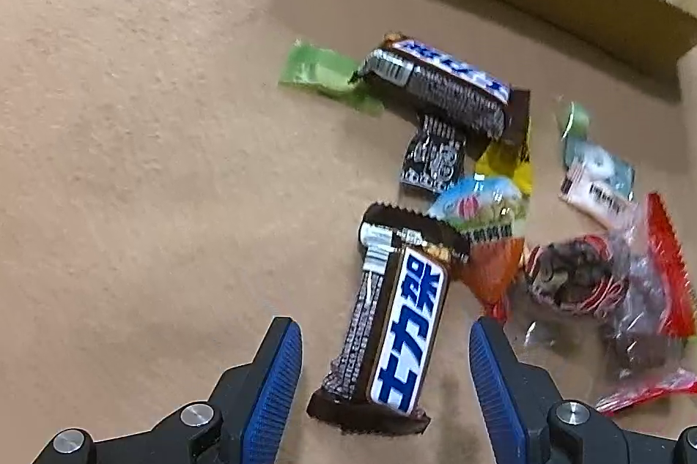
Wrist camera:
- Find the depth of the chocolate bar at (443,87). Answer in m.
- Looks like 0.175 meters.
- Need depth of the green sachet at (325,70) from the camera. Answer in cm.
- I'd say 18.7 centimeters.
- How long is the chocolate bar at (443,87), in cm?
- Around 7.2 centimeters, longest side.
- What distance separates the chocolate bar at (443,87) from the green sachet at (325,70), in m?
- approx 0.052 meters
